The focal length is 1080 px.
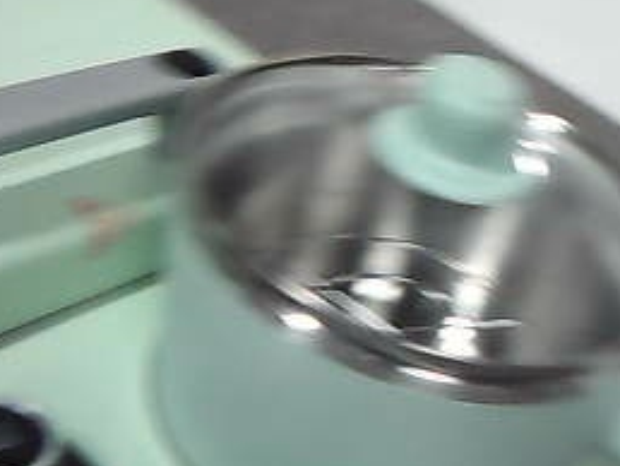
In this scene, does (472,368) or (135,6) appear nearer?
(472,368)

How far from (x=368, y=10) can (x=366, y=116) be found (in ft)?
1.35

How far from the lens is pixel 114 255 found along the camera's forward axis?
15.43 inches

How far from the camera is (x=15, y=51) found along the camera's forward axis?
45.6cm

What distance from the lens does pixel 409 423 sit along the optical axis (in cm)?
28.5

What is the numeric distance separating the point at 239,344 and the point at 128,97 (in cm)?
11.4

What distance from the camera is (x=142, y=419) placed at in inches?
14.15

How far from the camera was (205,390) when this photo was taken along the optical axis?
32.2cm

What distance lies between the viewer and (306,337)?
0.28m

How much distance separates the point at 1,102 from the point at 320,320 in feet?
0.44

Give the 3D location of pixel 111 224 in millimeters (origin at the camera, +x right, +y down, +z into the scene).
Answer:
(-67, -2, 388)

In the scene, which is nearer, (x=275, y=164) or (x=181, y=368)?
(x=181, y=368)

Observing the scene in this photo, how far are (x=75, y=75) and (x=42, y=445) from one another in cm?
12.5

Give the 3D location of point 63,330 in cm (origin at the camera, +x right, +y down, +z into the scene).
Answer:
(-8.3, 3.4, 38.3)

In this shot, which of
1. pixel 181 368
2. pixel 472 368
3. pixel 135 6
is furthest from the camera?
pixel 135 6

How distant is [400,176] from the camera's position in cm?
31.6

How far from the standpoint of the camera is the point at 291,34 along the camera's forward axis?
717 mm

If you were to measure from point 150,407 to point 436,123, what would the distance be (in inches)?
5.35

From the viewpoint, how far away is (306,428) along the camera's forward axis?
0.30 m

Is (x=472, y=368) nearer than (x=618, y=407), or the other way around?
(x=472, y=368)

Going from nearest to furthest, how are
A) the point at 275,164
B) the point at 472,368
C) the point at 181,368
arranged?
the point at 472,368 < the point at 181,368 < the point at 275,164

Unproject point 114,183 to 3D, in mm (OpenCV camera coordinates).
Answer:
(-66, -16, 392)

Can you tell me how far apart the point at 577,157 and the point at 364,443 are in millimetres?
137
